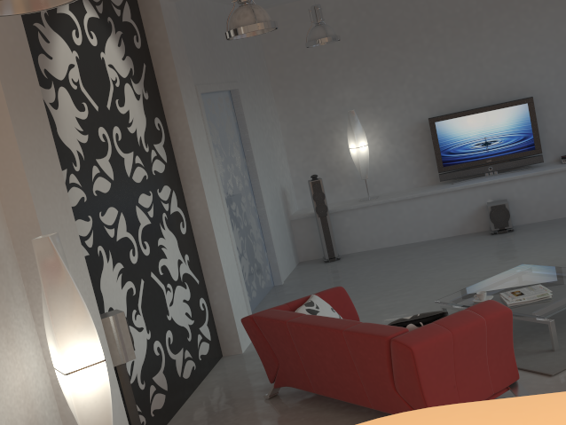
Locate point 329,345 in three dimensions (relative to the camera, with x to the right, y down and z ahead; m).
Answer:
(0.30, 0.86, 5.09)

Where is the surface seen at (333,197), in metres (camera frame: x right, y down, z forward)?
(0.72, -0.22, 11.30)

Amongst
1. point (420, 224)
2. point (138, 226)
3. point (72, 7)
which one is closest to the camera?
point (72, 7)

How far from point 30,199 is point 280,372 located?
232 cm

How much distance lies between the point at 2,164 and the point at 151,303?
80.3 inches

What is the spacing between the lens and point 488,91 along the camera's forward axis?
34.7 feet

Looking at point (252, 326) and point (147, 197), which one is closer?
point (252, 326)

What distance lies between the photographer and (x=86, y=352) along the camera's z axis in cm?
418

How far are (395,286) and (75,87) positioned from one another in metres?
4.36

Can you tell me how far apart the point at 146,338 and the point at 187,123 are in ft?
6.87

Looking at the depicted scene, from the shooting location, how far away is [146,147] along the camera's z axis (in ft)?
21.6

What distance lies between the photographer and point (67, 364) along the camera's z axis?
4.13 meters

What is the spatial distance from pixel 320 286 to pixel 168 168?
3045 millimetres

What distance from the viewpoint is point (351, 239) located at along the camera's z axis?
10742mm

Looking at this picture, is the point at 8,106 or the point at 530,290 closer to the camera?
the point at 8,106

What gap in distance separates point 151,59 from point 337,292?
268cm

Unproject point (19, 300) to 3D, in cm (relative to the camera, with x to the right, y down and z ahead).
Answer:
(-150, 50, 445)

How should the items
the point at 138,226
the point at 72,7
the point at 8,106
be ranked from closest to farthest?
the point at 8,106
the point at 72,7
the point at 138,226

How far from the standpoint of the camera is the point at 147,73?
6.89 m

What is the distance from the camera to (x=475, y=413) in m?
1.04

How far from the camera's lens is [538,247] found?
29.2ft

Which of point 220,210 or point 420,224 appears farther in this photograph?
point 420,224

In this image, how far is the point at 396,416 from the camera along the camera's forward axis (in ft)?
3.58
